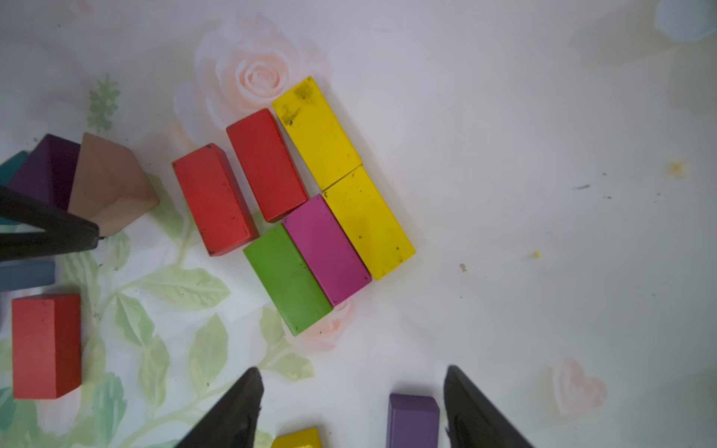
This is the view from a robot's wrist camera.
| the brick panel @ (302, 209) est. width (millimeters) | 29 |
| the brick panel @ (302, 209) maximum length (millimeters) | 59 |
